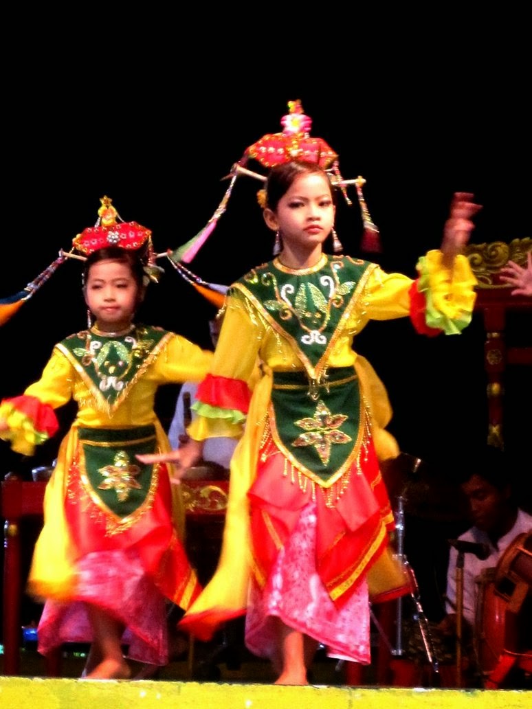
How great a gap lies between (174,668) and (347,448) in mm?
3587

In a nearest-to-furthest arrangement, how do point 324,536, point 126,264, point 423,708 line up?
point 423,708 → point 324,536 → point 126,264

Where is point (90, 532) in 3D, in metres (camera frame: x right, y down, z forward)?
(-0.44, 0.44, 6.27)

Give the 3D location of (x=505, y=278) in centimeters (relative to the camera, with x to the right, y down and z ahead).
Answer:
(56, -18, 587)

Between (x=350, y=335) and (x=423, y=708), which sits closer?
(x=423, y=708)

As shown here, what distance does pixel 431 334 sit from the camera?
225 inches

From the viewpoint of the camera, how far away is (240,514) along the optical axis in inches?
226

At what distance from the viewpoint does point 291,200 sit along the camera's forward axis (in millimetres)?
5832

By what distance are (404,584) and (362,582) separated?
342mm

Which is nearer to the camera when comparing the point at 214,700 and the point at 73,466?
the point at 214,700

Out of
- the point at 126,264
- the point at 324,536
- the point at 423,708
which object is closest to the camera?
the point at 423,708

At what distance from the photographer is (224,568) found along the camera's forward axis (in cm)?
570

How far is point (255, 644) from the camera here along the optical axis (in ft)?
19.0

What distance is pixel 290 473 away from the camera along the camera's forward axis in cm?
566

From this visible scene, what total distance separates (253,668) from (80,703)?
14.1ft

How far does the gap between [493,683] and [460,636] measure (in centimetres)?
24

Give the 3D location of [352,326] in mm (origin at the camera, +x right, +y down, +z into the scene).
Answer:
(200, -65, 5840)

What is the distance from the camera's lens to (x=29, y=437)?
20.9ft

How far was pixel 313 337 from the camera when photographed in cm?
575

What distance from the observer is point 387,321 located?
29.8ft

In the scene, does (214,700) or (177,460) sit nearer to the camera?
(214,700)

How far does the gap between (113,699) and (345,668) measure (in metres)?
3.30

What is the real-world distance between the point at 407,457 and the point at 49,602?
1.36 m
